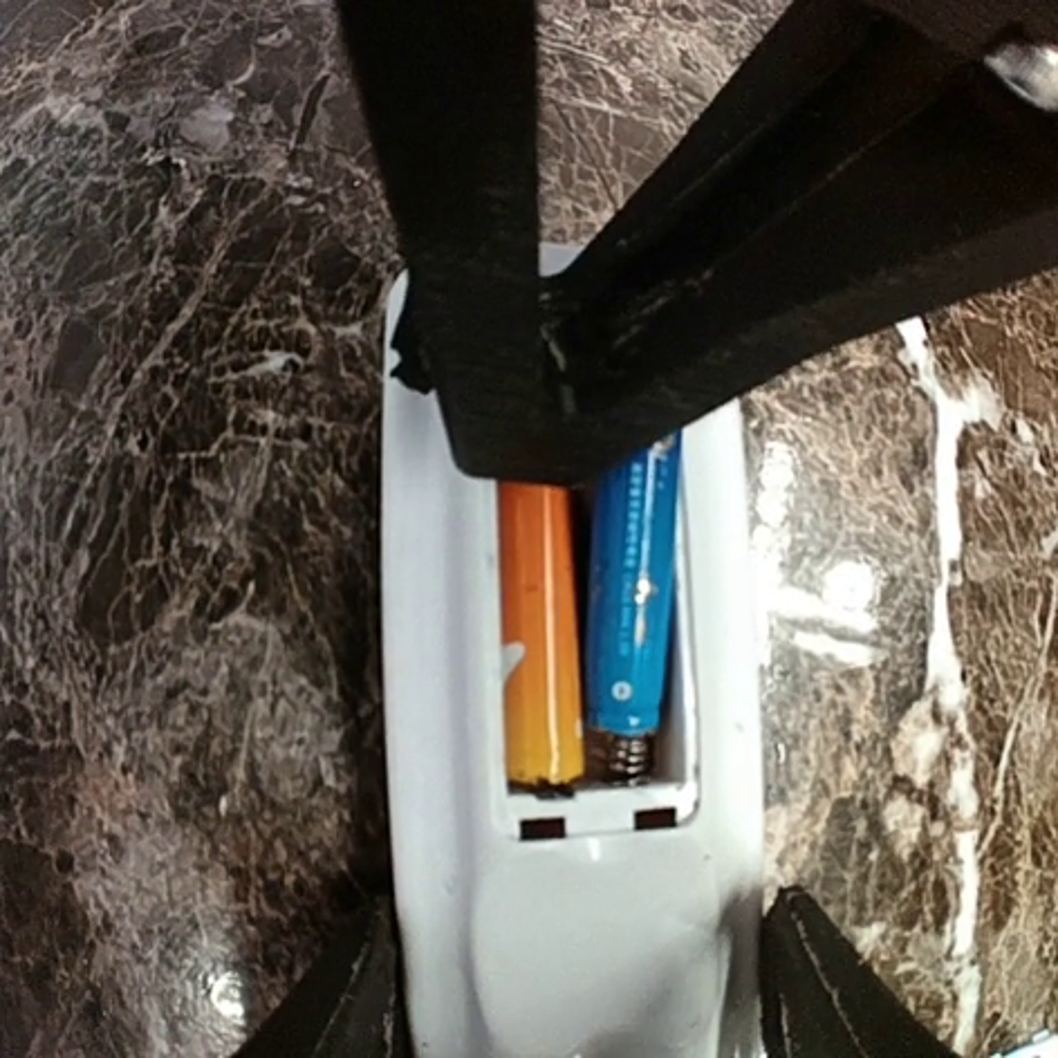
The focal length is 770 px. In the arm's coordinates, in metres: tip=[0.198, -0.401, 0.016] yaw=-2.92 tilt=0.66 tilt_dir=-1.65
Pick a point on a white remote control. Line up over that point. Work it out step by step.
White remote control: at (565, 926)
Where the gripper would land: (586, 931)
Offset right in the picture: about -0.005 m
Offset up in the picture: about 0.004 m
Picture right, in the arm's axes = (cos(yaw), sin(yaw)) = (cos(-2.92), sin(-2.92)) = (-0.976, -0.220)
Picture up, in the arm's axes = (-sin(yaw), cos(yaw)) = (0.220, -0.976)
Move = offset right * picture right + offset up * picture up = -0.005 * (-0.976, -0.220) + 0.004 * (0.220, -0.976) = (0.006, -0.003) m
Target = tip + move = (0.198, -0.401) + (0.006, -0.003) = (0.204, -0.404) m
Length of the move = sqrt(0.006^2 + (-0.003)^2) = 0.007 m
Lined up already (within 0.02 m)? 0.007 < 0.02, so yes
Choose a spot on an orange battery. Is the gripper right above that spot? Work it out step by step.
Orange battery: at (539, 633)
Where the gripper would land: (586, 931)
Offset right in the picture: about -0.007 m
Offset up in the picture: about 0.040 m
Picture right, in the arm's axes = (cos(yaw), sin(yaw)) = (cos(-2.92), sin(-2.92)) = (-0.976, -0.220)
Picture up, in the arm's axes = (-sin(yaw), cos(yaw)) = (0.220, -0.976)
Move = offset right * picture right + offset up * picture up = -0.007 * (-0.976, -0.220) + 0.040 * (0.220, -0.976) = (0.016, -0.037) m
Target = tip + move = (0.198, -0.401) + (0.016, -0.037) = (0.214, -0.438) m
Length of the move = sqrt(0.016^2 + (-0.037)^2) = 0.040 m
Lined up (within 0.02 m)? 0.040 >= 0.02, so no
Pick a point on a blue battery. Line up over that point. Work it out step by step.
Blue battery: at (630, 588)
Where the gripper would land: (586, 931)
Offset right in the picture: about 0.003 m
Offset up in the picture: about 0.044 m
Picture right, in the arm's axes = (cos(yaw), sin(yaw)) = (cos(-2.92), sin(-2.92)) = (-0.976, -0.220)
Picture up, in the arm's axes = (-sin(yaw), cos(yaw)) = (0.220, -0.976)
Move = offset right * picture right + offset up * picture up = 0.003 * (-0.976, -0.220) + 0.044 * (0.220, -0.976) = (0.007, -0.044) m
Target = tip + move = (0.198, -0.401) + (0.007, -0.044) = (0.205, -0.445) m
Length of the move = sqrt(0.007^2 + (-0.044)^2) = 0.045 m
Lined up already (within 0.02 m)? 0.045 >= 0.02, so no
